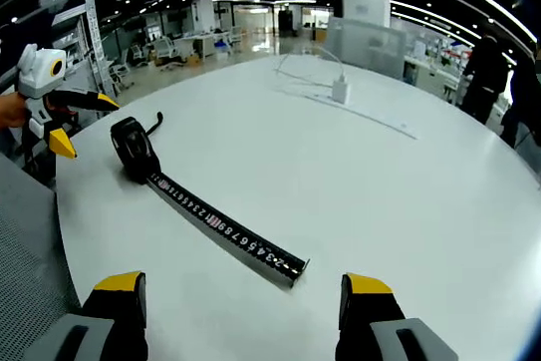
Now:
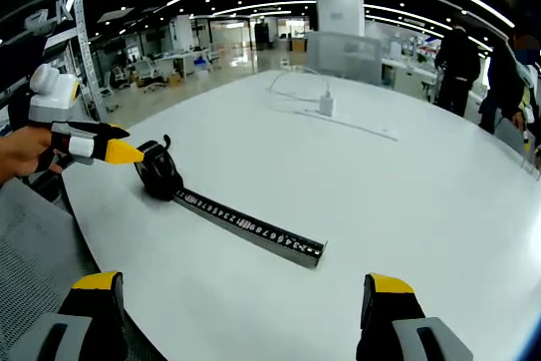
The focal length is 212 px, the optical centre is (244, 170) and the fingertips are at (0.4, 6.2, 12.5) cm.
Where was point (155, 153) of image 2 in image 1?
[130, 130]
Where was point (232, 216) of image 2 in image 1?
[202, 210]
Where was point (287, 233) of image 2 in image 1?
[261, 241]
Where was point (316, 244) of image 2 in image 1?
[295, 260]
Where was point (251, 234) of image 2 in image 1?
[218, 235]
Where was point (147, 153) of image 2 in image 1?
[123, 129]
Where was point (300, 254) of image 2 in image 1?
[273, 270]
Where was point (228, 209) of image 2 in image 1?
[199, 201]
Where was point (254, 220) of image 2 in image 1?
[225, 218]
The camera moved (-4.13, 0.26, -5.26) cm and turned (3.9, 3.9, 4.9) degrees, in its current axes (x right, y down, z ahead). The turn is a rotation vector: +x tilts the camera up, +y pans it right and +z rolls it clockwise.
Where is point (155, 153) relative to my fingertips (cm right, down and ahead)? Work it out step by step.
In image 1: (130, 130)
Lens distortion: too large to triangulate
Estimated depth ≈ 29.6 cm
Right of the camera ≈ -13.2 cm
Down from the camera ≈ -2.6 cm
From the fingertips = (right, down, depth) - fingertips = (-13.2, -2.6, 29.6) - (0.4, 6.2, 12.5) = (-13.6, -8.8, 17.1) cm
Between the fingers? no
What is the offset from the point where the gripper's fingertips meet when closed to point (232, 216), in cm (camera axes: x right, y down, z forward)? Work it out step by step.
In image 1: (202, 210)
Lens distortion: small
Corrected for the turn = (202, 210) rotated by (-3.9, -3.9, -4.9) degrees = (190, 230)
Disparity in x = 190 - 232 = -42 px
Pixels from centre = 190 - 244 = -54 px
Depth = (focal length × move right - pixels from centre × move ahead) / disparity = (212 × (-4.13) - (-54) × (-5.26)) / (-42) = (-875.56 - 284.04) / (-42) = -1159.6 / (-42) = 27.6 cm
Right of the camera ≈ -1.5 cm
Down from the camera ≈ 6.2 cm
From the fingertips = (right, down, depth) - fingertips = (-1.5, 6.2, 27.6) - (0.4, 6.2, 12.5) = (-1.9, 0.0, 15.1) cm
Between the fingers? no
